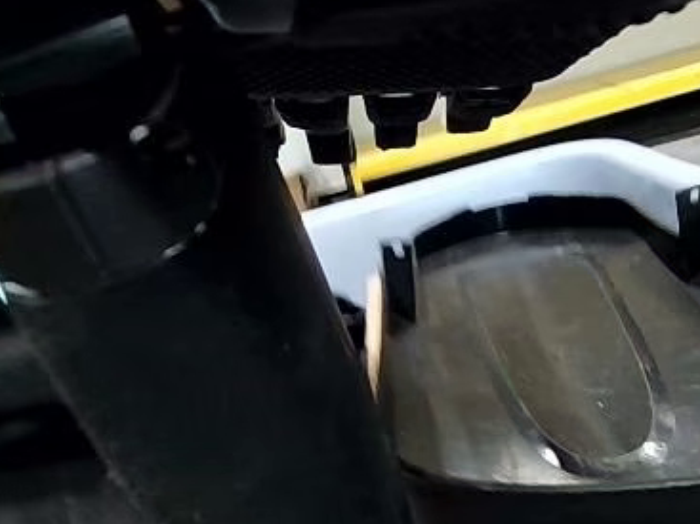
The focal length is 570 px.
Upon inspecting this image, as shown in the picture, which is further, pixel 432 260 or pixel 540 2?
pixel 432 260

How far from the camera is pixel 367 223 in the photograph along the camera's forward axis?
362 mm

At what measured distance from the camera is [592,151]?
320mm

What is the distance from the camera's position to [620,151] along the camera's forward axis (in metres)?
0.309

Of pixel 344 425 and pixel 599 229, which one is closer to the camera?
pixel 344 425

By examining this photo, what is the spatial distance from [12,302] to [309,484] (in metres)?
0.039

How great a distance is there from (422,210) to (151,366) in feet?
1.005

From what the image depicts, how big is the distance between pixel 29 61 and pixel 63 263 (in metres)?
0.018

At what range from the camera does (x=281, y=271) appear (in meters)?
0.063

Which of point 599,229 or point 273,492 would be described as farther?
point 599,229

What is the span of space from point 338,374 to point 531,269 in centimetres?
22.4

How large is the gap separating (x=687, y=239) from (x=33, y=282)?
0.235 m

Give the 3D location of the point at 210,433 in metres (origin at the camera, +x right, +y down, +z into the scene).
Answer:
(-0.016, 0.019, 0.063)

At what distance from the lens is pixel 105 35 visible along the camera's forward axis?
5.2 cm

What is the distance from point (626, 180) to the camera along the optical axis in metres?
0.286

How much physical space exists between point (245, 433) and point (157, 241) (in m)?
0.024

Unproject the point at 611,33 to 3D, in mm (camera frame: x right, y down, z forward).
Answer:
(28, -24, 62)

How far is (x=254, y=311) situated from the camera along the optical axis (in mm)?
60

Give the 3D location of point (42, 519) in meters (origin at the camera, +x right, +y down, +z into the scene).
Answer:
(-0.134, 0.112, 0.242)

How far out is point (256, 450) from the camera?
0.065 meters

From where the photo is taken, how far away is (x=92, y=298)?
5.5 centimetres
